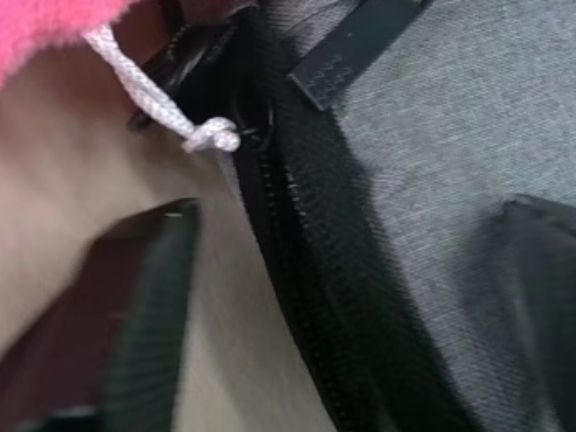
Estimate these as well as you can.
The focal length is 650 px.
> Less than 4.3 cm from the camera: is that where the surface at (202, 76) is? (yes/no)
no
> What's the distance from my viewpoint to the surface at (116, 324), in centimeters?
Measured from the camera, the surface at (116, 324) is 6.6 cm away.
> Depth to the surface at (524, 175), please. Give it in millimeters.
Relative to the camera, the surface at (524, 175) sits at a depth of 104 mm.
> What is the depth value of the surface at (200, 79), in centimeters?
The surface at (200, 79) is at a depth of 9.8 cm.
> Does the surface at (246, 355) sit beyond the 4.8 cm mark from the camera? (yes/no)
yes
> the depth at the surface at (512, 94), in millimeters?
The depth of the surface at (512, 94) is 106 mm.
